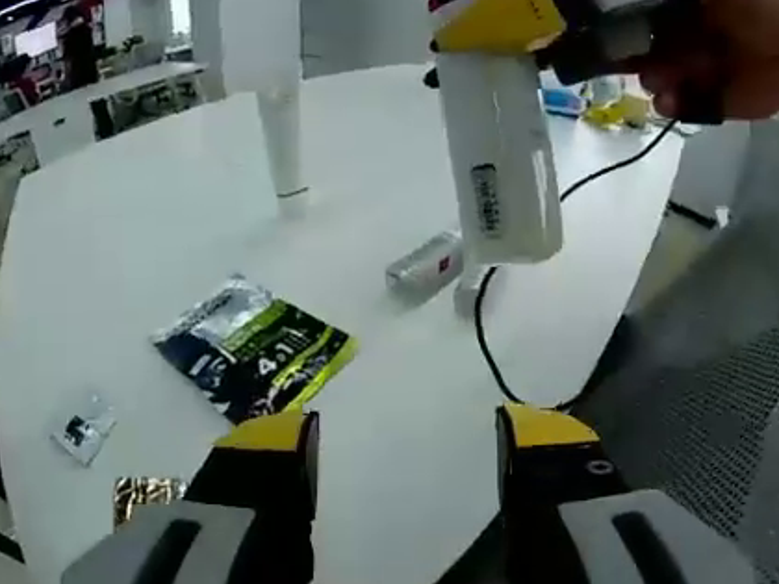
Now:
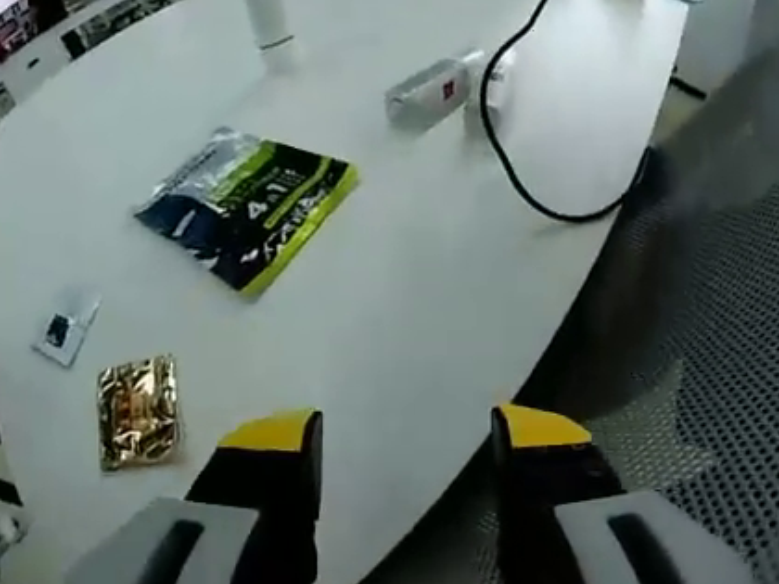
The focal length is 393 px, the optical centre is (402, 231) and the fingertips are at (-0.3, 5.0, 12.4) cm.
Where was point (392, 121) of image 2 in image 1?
[391, 290]
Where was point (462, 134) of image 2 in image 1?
[452, 311]
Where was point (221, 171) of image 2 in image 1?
[236, 320]
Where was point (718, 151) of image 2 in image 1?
[686, 321]
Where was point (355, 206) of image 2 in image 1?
[353, 373]
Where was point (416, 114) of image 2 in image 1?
[411, 290]
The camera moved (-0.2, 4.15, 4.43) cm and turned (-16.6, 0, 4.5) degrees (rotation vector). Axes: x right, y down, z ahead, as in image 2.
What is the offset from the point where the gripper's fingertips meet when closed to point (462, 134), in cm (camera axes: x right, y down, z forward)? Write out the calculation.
In image 1: (452, 311)
Lens distortion: too large to triangulate
Depth ≈ 29.8 cm
Right of the camera ≈ 4.7 cm
Down from the camera ≈ -7.6 cm
Offset = (right, down, depth) - fingertips = (4.7, -7.6, 29.8) - (-0.3, 5.0, 12.4) = (5.0, -12.6, 17.4) cm
Between the fingers? no
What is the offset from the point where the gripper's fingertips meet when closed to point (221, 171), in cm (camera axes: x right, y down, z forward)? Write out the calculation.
In image 1: (236, 320)
Lens distortion: too large to triangulate
Depth ≈ 28.2 cm
Right of the camera ≈ -14.1 cm
Down from the camera ≈ -4.7 cm
Offset = (right, down, depth) - fingertips = (-14.1, -4.7, 28.2) - (-0.3, 5.0, 12.4) = (-13.8, -9.7, 15.8) cm
Between the fingers? no
